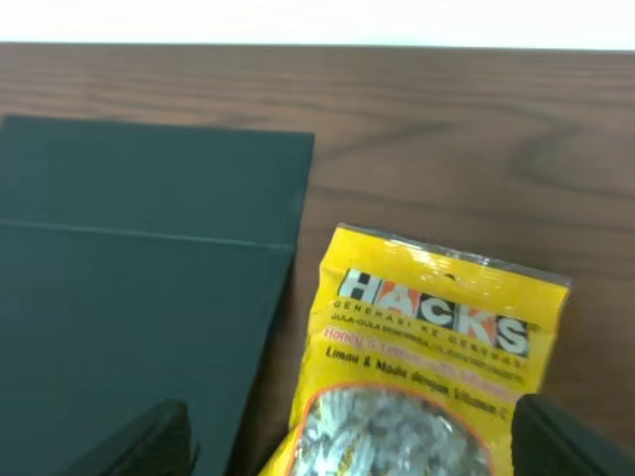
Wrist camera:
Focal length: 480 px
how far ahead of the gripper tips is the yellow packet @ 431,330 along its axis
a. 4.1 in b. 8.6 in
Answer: a. 4.1 in
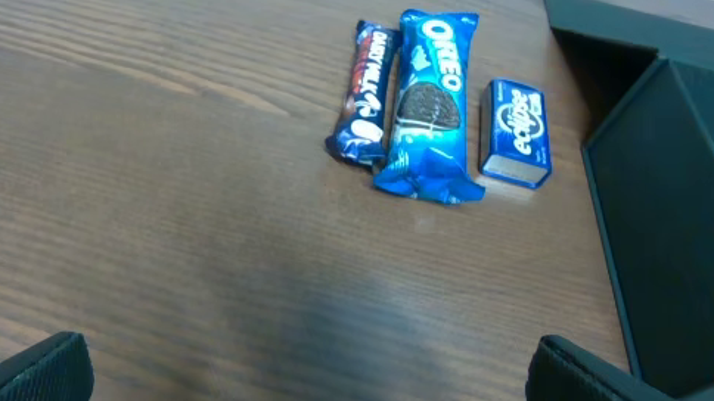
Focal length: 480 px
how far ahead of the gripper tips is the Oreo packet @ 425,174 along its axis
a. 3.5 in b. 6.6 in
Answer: b. 6.6 in
